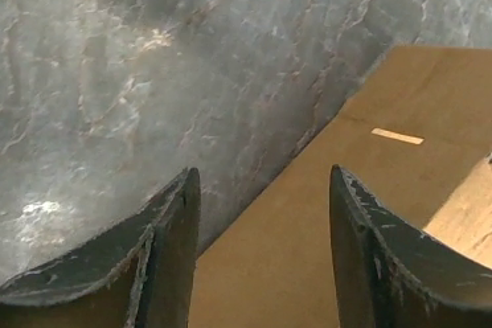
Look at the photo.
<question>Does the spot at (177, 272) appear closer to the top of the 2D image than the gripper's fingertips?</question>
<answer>no</answer>
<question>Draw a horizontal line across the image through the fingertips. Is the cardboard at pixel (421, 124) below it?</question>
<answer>no</answer>
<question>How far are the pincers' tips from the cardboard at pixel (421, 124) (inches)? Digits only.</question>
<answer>3.3</answer>
